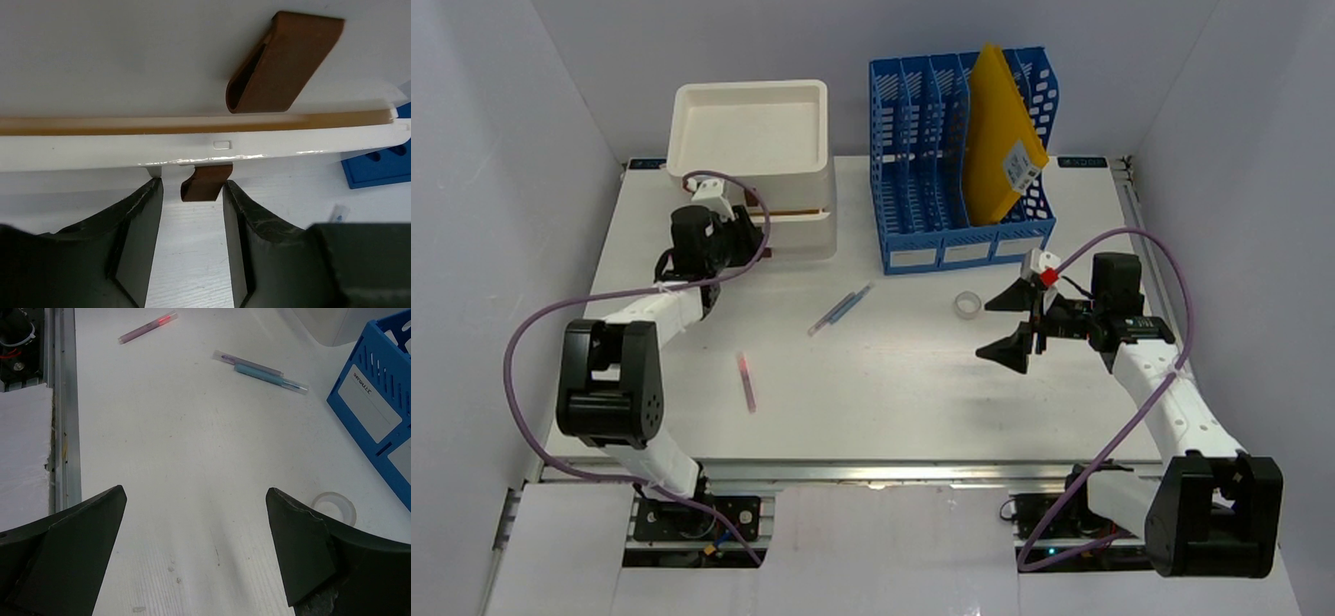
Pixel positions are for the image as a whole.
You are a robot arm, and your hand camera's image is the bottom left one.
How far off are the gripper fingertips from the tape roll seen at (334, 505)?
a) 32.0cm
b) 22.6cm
b
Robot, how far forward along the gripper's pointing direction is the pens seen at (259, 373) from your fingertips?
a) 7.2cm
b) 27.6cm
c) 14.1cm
b
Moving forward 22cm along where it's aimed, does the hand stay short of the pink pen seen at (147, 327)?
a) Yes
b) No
a
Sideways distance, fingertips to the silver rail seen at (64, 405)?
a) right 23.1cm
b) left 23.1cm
b
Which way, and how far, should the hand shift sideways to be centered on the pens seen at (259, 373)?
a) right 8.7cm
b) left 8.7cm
a
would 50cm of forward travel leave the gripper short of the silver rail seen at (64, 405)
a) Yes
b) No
b
